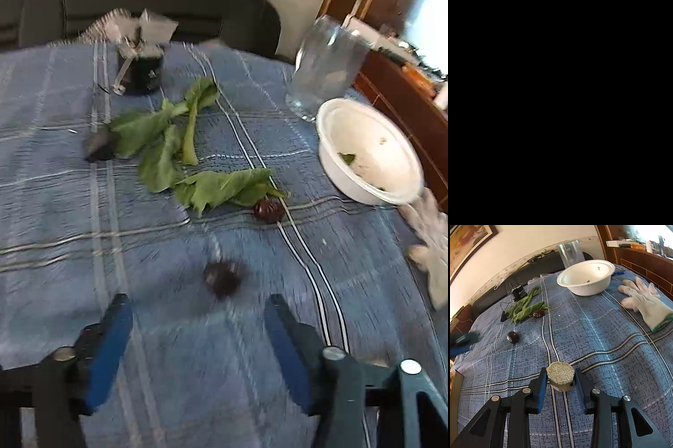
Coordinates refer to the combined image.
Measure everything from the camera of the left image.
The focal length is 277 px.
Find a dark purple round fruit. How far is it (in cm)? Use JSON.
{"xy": [223, 277], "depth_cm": 18.4}
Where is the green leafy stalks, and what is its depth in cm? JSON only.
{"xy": [174, 150], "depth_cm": 24.4}
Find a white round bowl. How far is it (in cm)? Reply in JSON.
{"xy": [331, 141], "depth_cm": 26.5}
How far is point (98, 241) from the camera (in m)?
0.192
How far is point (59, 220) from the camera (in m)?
0.196
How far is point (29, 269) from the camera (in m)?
0.170
